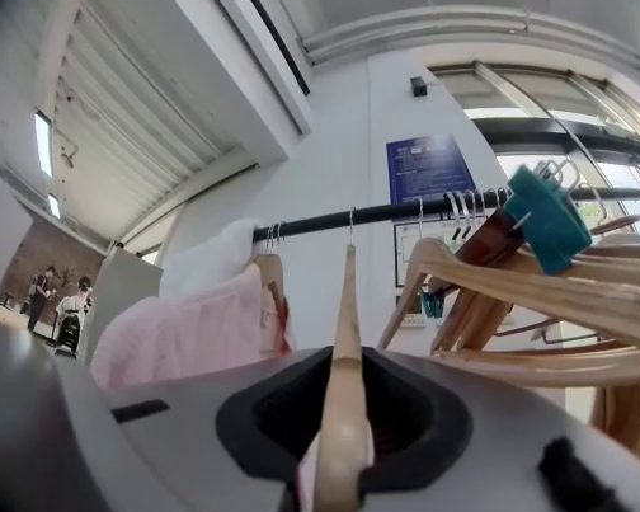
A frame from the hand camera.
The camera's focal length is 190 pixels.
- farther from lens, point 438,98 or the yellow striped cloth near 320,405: yellow striped cloth not found
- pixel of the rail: 315,226
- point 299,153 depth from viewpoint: 1.128 m
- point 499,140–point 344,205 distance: 1.152 m
